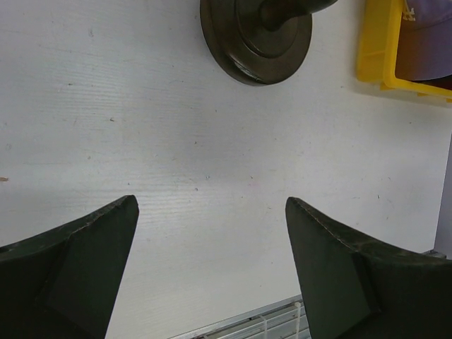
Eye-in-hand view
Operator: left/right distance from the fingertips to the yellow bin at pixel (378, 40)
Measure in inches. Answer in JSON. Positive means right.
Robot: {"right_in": 9.4}
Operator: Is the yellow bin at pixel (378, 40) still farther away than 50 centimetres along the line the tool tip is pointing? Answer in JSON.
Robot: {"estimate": false}
